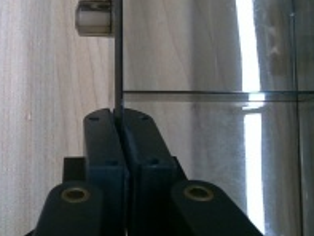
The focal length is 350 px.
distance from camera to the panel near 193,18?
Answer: 17 cm
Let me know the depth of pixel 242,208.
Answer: 17 cm
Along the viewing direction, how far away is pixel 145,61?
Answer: 16 cm
